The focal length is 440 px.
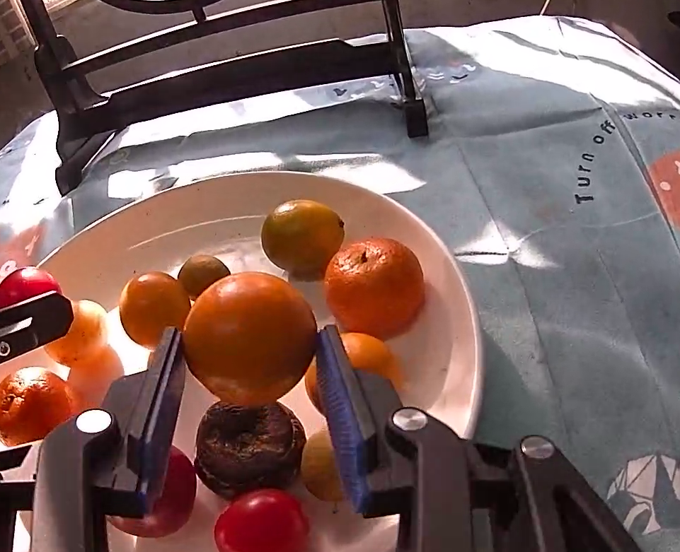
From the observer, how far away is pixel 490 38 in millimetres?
441

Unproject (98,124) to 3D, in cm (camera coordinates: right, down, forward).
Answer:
(-25.5, -16.0, 39.2)

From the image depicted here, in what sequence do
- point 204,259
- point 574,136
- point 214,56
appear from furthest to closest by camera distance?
1. point 214,56
2. point 574,136
3. point 204,259

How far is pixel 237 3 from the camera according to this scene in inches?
32.70

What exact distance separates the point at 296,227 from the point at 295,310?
0.341ft

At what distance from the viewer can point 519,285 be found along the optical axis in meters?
0.205

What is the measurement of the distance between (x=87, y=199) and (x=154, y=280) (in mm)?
195

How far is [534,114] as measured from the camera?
0.309 m

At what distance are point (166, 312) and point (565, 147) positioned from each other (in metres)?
0.276

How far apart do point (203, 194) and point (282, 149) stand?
9.4 centimetres

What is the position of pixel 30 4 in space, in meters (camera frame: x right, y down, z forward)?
(-0.296, -0.269, 0.287)

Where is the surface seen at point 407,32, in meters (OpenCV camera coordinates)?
(0.095, -0.290, 0.469)

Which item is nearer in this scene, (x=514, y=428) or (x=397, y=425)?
(x=397, y=425)

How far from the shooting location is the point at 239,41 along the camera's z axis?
883 millimetres

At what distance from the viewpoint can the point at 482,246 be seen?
0.229 m

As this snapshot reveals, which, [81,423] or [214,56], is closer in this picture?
[81,423]

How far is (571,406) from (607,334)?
1.52 inches

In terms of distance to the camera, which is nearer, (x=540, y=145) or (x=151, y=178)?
(x=540, y=145)

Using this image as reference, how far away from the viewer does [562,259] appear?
207 millimetres

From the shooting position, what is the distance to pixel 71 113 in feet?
1.231

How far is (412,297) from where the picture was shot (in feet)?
0.606

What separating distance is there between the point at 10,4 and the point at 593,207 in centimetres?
123.7

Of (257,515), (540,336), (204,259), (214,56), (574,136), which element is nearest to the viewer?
(257,515)
